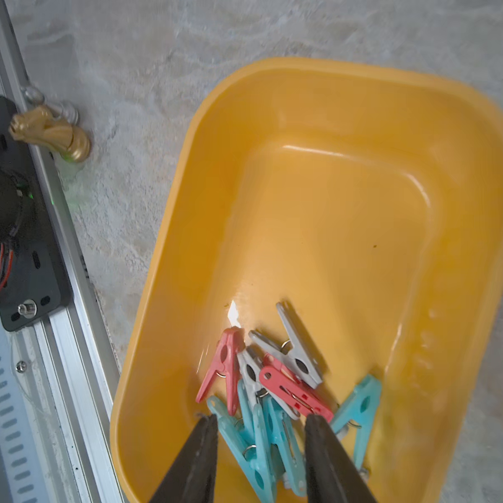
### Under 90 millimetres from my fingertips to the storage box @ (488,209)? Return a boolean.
False

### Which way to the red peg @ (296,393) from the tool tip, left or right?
Right

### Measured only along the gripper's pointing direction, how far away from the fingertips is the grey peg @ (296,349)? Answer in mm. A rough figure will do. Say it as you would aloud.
Eighty-three millimetres

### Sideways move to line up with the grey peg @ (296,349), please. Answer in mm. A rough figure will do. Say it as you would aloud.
Right: twenty-two millimetres

